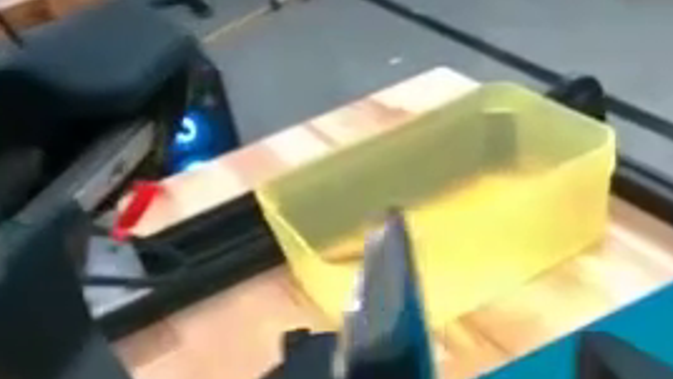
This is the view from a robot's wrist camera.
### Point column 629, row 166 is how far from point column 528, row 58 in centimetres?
239.2 centimeters.

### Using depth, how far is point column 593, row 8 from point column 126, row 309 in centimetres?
286.1 centimeters.

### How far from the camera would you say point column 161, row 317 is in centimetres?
51.8 centimeters.

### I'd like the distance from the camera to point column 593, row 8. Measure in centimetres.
303.8 centimeters.

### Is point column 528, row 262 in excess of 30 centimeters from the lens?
Yep.

